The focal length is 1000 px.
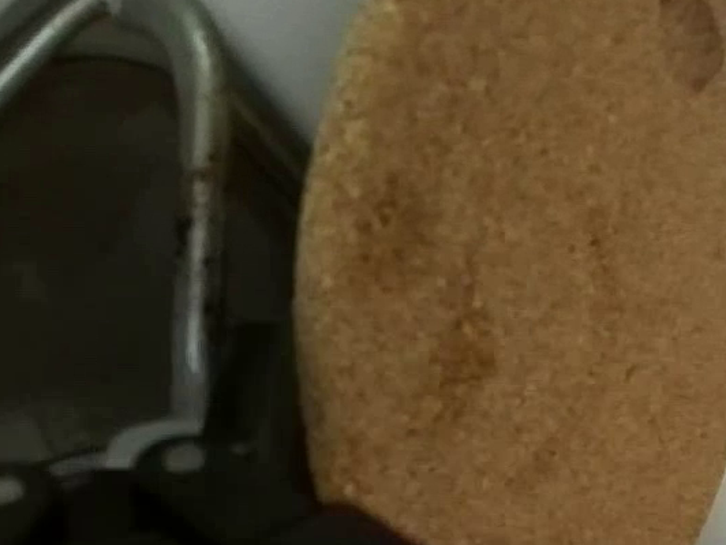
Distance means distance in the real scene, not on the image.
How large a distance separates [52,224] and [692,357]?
15.8cm

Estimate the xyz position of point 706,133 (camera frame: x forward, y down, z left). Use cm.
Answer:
(24.2, -3.4, -8.3)

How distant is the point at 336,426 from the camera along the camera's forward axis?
0.501ft

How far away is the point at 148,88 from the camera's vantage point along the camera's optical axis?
18.5cm

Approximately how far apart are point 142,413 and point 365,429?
0.065 metres

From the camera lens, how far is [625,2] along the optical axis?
20.9 centimetres

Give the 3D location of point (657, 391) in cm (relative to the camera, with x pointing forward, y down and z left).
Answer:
(23.8, 2.8, -7.0)

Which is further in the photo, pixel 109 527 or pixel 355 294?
pixel 355 294

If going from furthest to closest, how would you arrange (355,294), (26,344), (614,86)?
(614,86)
(26,344)
(355,294)

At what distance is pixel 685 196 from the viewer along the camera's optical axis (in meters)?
0.238

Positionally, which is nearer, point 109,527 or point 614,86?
point 109,527

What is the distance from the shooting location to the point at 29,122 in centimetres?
17.1

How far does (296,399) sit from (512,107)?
68 millimetres

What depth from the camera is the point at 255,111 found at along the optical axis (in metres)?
0.191

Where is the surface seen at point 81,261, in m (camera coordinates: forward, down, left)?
(0.187, -0.002, 0.053)

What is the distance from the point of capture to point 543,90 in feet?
0.620

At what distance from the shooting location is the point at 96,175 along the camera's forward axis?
184 mm

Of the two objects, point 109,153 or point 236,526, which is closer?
point 236,526

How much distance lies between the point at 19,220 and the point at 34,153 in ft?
0.040

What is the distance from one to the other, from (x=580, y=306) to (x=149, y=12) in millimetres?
103

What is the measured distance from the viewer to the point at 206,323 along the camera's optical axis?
0.515 ft

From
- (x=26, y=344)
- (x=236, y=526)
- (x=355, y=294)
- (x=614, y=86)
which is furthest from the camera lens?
(x=614, y=86)

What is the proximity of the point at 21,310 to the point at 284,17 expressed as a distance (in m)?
0.073
